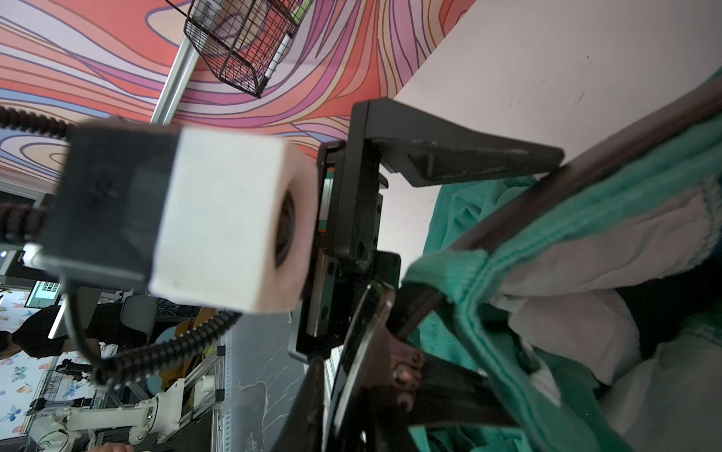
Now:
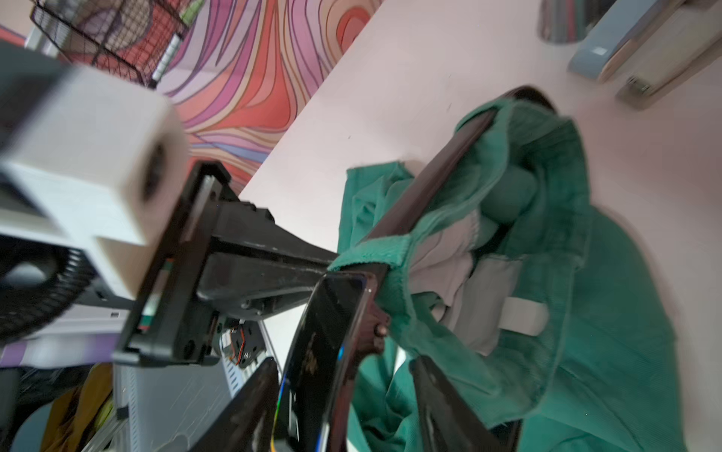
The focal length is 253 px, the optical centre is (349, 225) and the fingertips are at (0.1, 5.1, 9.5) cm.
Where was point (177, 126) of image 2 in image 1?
[299, 163]
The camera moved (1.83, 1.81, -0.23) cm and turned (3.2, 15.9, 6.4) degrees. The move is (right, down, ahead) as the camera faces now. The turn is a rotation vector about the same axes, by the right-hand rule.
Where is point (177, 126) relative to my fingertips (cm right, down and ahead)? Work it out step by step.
Same point in image 1: (299, 163)
Lens distortion: small
With the camera's turn undone = (299, 163) rotated by (-3.2, -15.9, -6.4) degrees = (214, 183)
Disparity in y = 183 - 126 = 57 px
Pixels from centre = 183 - 225 = -42 px
Depth = (focal length * move down - pixels from centre * move ahead) / disparity = (253 * 1.81 - (-42) * (-0.23)) / 57 = (457.93 - 9.66) / 57 = 448.27 / 57 = 7.9 cm
Right of the camera ~ -5.3 cm
Down from the camera ~ -2.9 cm
From the fingertips = (right, down, depth) - fingertips = (-5.3, -2.9, 7.9) - (0.1, 5.1, 9.5) = (-5.4, -8.0, -1.6) cm
Between the fingers? no
